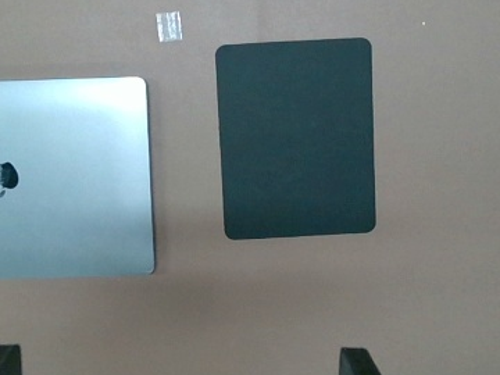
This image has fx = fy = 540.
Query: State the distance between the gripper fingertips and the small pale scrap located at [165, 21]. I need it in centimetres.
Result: Straight-line range from the fingertips to the small pale scrap located at [165, 21]: 43.9 centimeters.
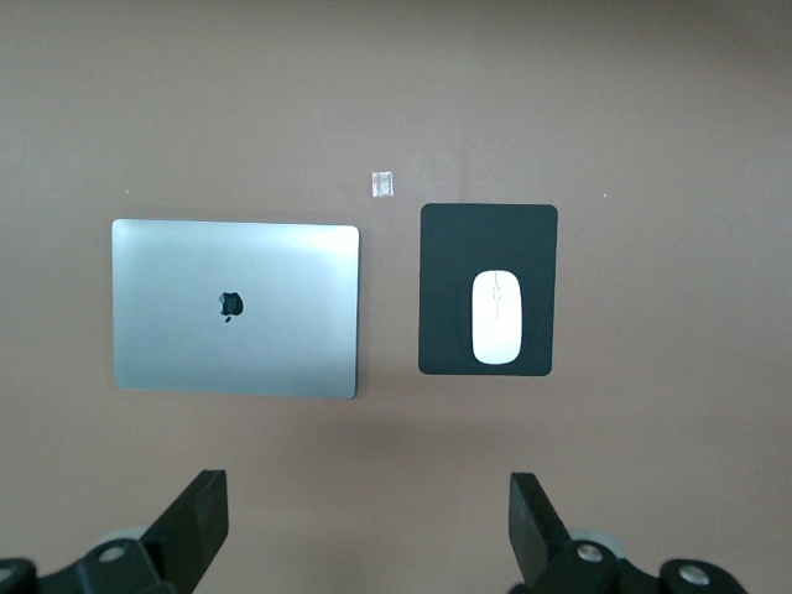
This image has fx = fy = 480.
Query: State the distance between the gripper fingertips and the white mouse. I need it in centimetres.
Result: Straight-line range from the fingertips to the white mouse: 43.3 centimeters.
